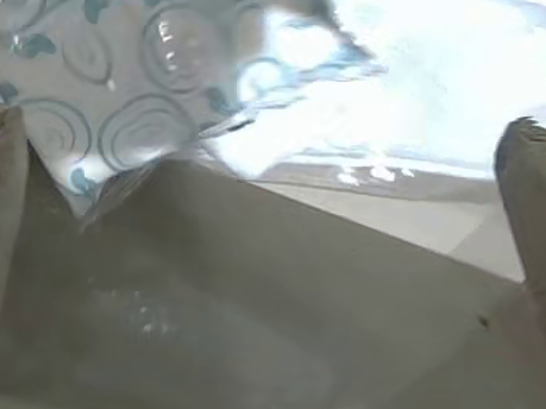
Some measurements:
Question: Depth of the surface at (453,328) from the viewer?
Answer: 37.2 centimetres

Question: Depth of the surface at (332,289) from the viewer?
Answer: 34.5 centimetres

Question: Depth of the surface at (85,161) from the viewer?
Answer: 22.6 centimetres

